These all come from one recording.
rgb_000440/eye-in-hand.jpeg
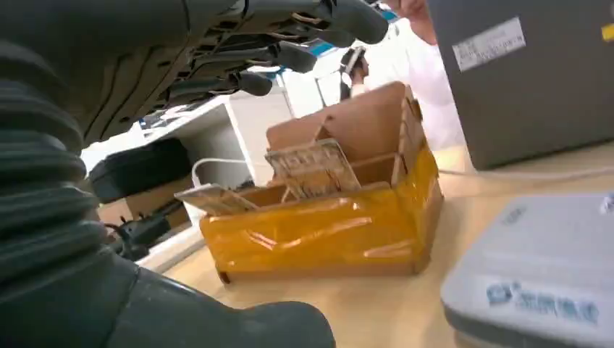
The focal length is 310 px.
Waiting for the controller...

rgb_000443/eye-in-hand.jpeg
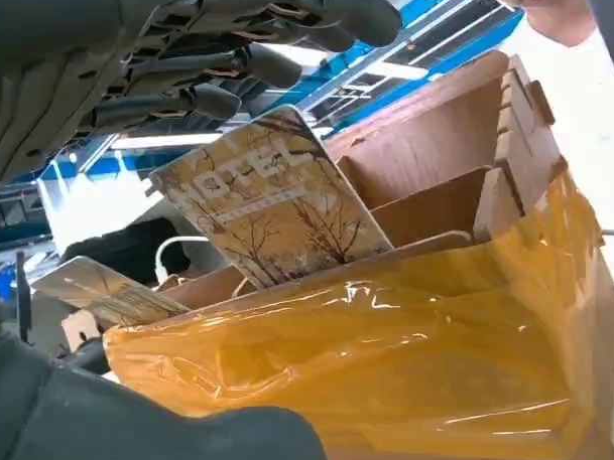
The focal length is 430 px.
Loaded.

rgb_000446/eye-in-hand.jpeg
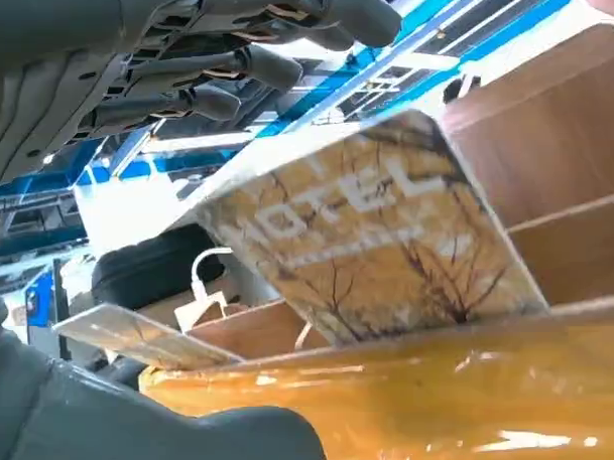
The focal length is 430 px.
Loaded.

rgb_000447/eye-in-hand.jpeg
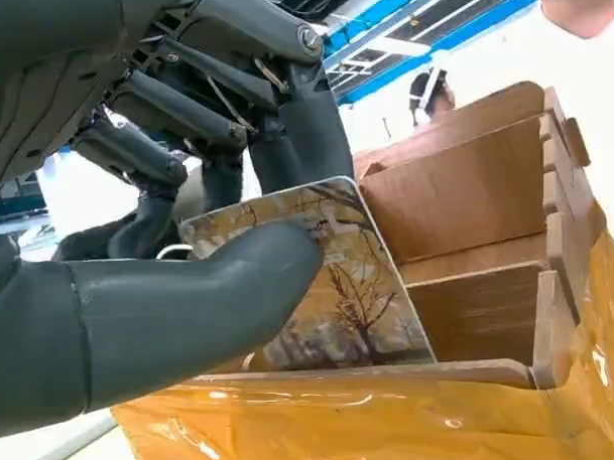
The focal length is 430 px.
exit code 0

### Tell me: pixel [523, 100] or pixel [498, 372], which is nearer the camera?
I'd say pixel [498, 372].

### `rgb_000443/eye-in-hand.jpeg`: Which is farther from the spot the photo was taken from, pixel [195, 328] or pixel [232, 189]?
pixel [195, 328]

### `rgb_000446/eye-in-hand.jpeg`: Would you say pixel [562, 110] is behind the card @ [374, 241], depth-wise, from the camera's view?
Yes.

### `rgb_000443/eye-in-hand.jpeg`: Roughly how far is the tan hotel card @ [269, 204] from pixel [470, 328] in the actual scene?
Around 6.3 cm, point to point.

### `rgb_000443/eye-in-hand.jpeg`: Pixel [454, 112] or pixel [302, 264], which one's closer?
Should be pixel [302, 264].

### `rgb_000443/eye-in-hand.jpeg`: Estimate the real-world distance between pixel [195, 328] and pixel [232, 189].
Just about 7.0 cm.

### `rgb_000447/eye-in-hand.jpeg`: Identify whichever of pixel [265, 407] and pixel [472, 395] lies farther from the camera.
Pixel [265, 407] is farther.

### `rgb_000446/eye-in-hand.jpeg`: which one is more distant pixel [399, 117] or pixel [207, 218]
Pixel [207, 218] is more distant.

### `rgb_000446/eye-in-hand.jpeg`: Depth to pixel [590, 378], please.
Estimated at 7.8 cm.

